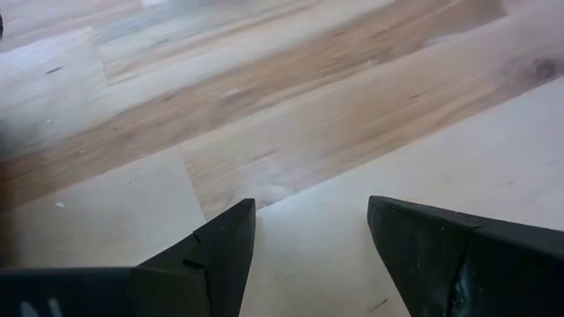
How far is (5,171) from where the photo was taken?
130 millimetres

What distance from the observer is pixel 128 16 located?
0.153m

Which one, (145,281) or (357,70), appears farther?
(357,70)

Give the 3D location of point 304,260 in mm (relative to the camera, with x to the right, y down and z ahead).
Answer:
(8, 42, 121)

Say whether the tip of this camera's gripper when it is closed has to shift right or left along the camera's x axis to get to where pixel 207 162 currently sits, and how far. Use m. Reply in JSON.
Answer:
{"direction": "left", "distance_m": 0.046}

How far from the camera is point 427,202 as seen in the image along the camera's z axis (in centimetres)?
12.8

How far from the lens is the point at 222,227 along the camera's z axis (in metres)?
0.077

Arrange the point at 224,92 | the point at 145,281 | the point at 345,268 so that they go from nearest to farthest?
the point at 145,281 < the point at 345,268 < the point at 224,92

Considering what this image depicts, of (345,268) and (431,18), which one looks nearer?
(345,268)

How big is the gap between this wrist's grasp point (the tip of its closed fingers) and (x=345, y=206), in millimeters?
24

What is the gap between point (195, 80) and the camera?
14.3 cm

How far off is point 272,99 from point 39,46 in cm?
12.6

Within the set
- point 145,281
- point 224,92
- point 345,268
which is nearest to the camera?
point 145,281

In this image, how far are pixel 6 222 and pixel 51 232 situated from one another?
0.019m

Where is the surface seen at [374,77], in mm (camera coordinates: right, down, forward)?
(46, -42, 144)

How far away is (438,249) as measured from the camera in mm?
65

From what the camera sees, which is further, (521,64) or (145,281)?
(521,64)

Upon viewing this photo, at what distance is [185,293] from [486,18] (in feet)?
0.628

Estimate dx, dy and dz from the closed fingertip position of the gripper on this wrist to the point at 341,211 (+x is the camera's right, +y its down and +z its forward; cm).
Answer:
(1.5, 0.3, 1.7)

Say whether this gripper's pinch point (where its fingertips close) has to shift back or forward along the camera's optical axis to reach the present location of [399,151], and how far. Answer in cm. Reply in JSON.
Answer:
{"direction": "forward", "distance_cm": 2.4}

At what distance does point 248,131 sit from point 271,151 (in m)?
0.015

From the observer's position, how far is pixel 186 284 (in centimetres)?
5.0

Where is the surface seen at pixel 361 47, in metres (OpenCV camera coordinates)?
(0.040, -0.059, 0.148)

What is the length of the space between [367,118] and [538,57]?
0.097m

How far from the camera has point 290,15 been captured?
0.153 m

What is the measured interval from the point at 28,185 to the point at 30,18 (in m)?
0.094

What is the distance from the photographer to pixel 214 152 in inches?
5.24
